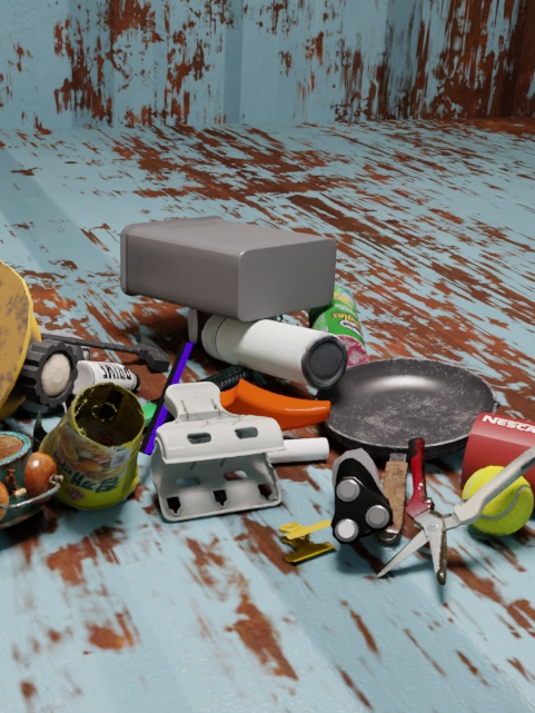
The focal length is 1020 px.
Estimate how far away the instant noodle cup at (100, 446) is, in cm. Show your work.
Edge pixels: (94, 385), (94, 510)
True span parallel to the image plane ≈ 11.8 cm
Span in the image = 510 - 385 = 125 px
Depth = focal length · true span / span in the image = 1020 · 11.8 / 125 = 96.3 cm
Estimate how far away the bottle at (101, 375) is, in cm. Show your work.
Edge pixels: (74, 381), (139, 381)
True span parallel to the image plane ≈ 7.5 cm
Span in the image = 139 - 74 = 65 px
Depth = focal length · true span / span in the image = 1020 · 7.5 / 65 = 117.7 cm
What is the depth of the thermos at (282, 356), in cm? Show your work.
Edge pixels: (203, 326), (346, 367)
True span parallel to the image plane ≈ 18.2 cm
Span in the image = √((346 - 203)² + (367 - 326)²) = 149 px
Depth = focal length · true span / span in the image = 1020 · 18.2 / 149 = 124.6 cm
